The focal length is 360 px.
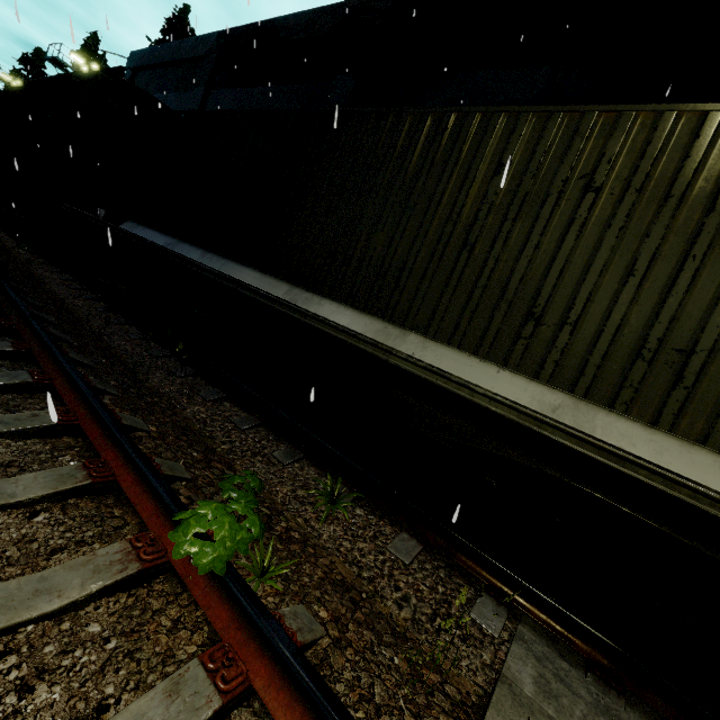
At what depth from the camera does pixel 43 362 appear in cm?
347

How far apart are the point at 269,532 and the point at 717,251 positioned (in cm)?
386

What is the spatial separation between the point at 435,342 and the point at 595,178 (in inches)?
75.4

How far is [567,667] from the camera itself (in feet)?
8.02

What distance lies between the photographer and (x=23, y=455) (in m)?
2.40

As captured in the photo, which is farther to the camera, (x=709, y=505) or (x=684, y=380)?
(x=684, y=380)

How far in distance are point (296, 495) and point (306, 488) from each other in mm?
162

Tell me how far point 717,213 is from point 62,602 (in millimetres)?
4526

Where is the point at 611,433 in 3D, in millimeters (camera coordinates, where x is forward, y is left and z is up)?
(2637, -1842, -540)

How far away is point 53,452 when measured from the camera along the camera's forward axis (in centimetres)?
254

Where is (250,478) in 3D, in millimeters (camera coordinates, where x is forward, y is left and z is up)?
(2762, 841, -911)

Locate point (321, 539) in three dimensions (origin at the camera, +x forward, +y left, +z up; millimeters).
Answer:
(2938, 317, -1464)

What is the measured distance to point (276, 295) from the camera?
4.71 meters

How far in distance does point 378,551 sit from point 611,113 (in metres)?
4.21

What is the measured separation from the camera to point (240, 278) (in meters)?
5.18

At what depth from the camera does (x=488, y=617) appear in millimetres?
2666

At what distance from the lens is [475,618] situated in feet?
8.65

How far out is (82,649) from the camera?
149 centimetres

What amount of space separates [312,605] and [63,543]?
1396mm

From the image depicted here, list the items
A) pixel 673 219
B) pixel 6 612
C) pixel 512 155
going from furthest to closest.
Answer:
1. pixel 512 155
2. pixel 673 219
3. pixel 6 612

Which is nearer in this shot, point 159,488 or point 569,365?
point 159,488

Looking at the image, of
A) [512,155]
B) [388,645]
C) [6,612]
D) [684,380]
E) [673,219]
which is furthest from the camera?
[512,155]

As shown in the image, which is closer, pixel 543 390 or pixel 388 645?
pixel 388 645
